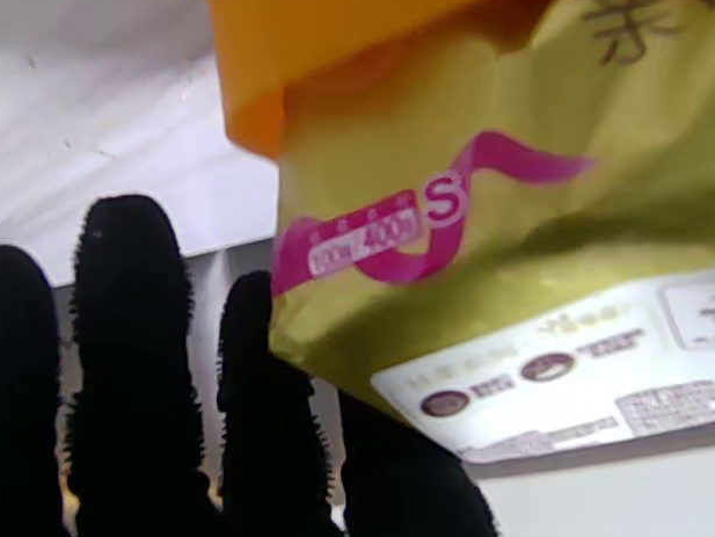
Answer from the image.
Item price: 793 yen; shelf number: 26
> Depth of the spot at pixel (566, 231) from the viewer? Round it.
3 inches
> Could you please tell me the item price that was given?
793 yen
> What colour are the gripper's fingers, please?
Black
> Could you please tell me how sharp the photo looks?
The photo is somewhat blurry, so the small print is hard to read.
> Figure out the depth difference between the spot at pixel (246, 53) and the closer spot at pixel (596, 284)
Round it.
1 inch
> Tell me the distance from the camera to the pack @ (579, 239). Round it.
3 inches
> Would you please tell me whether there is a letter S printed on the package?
Yes, there is.
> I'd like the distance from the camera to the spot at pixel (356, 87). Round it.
4 inches
